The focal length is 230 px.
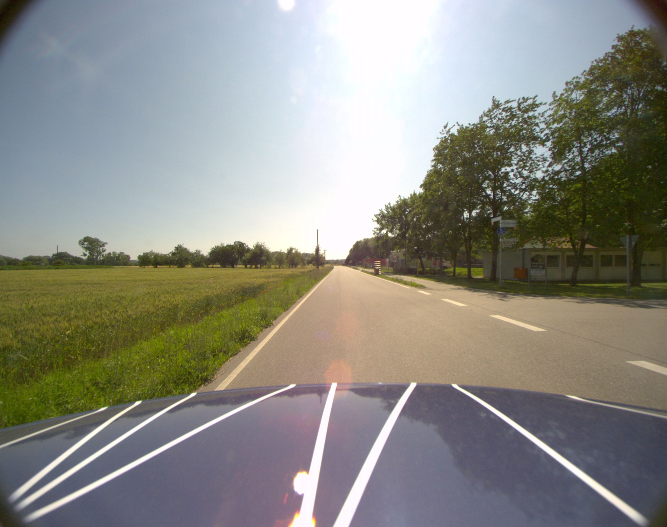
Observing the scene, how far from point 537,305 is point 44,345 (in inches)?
499

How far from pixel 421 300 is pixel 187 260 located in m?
82.1

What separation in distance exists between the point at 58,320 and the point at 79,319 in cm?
32

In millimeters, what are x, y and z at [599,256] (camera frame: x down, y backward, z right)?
(-871, -20549, 23221)

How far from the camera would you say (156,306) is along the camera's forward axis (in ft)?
20.7

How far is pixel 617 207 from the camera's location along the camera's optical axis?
39.6 ft

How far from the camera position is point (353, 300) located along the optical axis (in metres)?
10.5

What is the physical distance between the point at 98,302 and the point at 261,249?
67.1 m

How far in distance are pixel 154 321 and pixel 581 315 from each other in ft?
37.6

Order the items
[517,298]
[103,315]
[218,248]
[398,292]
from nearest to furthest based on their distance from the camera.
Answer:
[103,315] < [517,298] < [398,292] < [218,248]

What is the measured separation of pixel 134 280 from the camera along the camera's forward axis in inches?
779

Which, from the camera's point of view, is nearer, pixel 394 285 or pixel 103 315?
pixel 103 315

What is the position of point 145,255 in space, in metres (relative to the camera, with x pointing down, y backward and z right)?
(-3.29, -72.55, -58.63)

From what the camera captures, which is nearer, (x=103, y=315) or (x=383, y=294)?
(x=103, y=315)

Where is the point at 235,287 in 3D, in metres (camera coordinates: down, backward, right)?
(0.90, -9.68, -4.12)

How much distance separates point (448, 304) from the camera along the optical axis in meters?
8.87

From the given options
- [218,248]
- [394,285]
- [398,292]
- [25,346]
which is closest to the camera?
[25,346]

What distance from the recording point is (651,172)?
11.1m

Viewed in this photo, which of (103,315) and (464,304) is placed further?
(464,304)

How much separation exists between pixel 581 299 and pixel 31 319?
17.4m

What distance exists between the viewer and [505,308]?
8.01 metres

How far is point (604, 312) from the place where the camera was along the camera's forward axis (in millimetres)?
7364

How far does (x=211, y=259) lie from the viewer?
244ft
